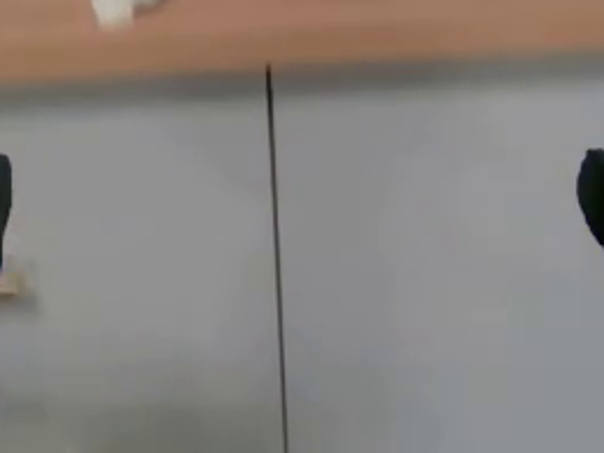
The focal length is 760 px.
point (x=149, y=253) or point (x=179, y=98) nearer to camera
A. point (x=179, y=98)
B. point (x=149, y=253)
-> A
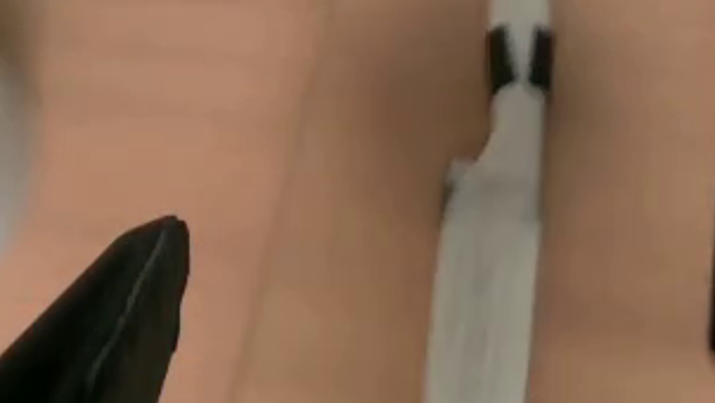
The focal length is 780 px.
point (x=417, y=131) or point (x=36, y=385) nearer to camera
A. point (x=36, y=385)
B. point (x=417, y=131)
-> A
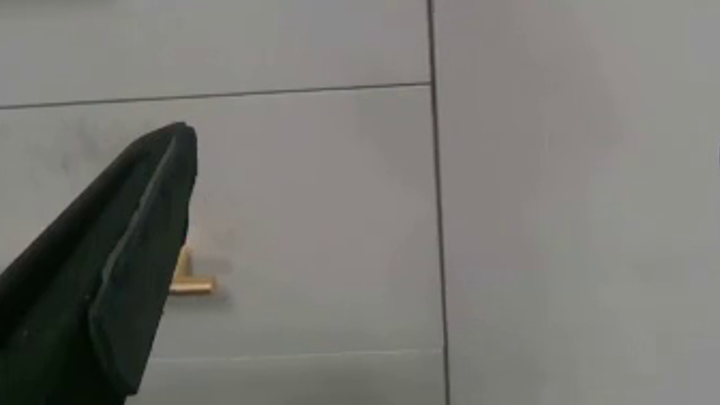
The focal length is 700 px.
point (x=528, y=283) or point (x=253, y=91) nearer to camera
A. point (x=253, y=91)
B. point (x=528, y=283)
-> A
